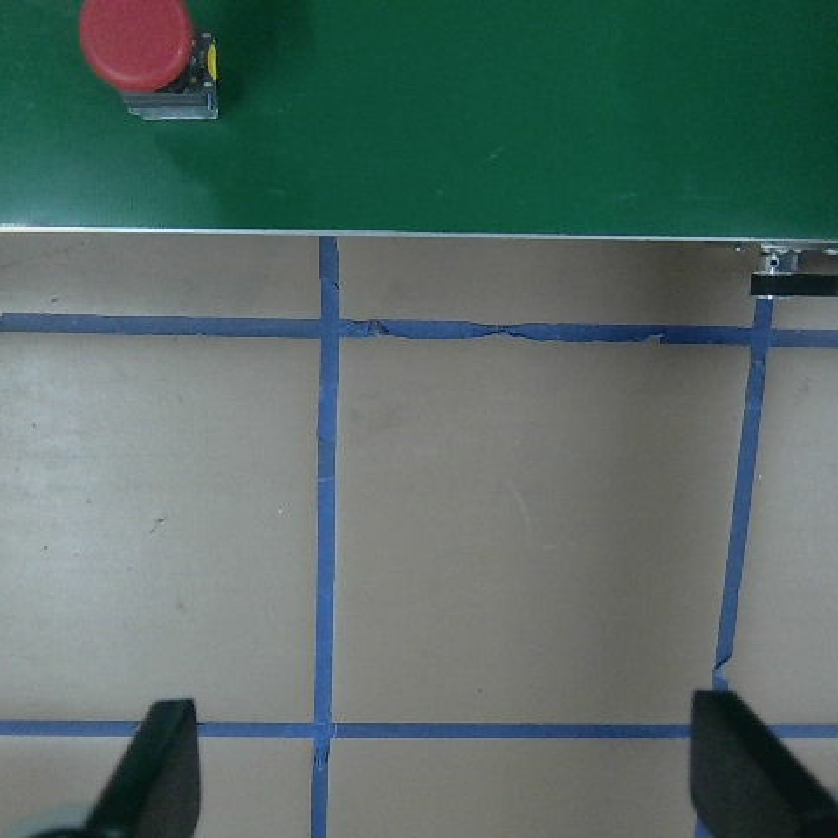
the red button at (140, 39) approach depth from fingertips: 15.3 cm
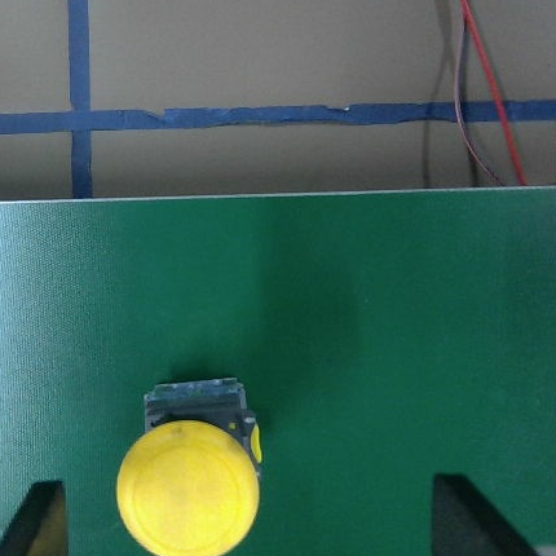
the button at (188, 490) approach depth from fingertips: 1.0 cm
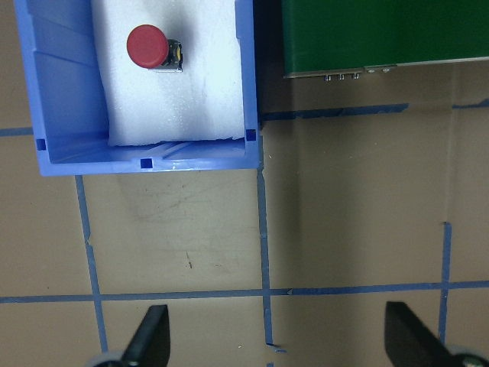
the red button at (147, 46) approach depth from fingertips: 18.3 cm
